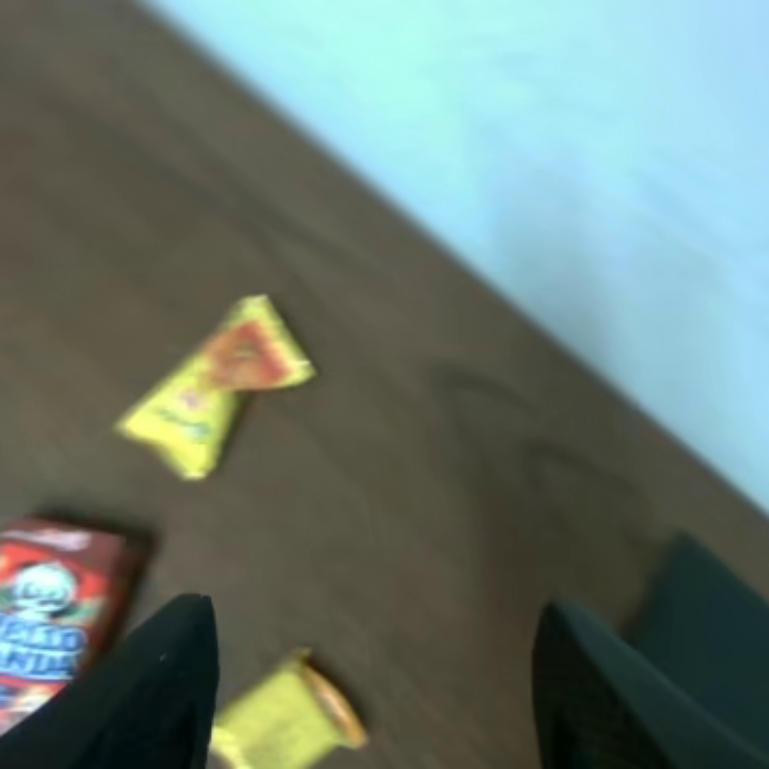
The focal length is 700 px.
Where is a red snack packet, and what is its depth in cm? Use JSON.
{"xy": [50, 599], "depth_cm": 36.4}
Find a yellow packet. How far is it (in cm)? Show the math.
Location: (248, 359)
Endpoints: (160, 452), (285, 329)
Apparent size = √((285 − 160)² + (452 − 329)²) = 175 px
Physical size ≈ 11.6 cm
Distance from the camera = focal length × physical size / apparent size = 700 × 11.6 / 175 = 46.4 cm
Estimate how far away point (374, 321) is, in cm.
54.2
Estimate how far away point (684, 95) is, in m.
0.41
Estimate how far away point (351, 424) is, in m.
0.50
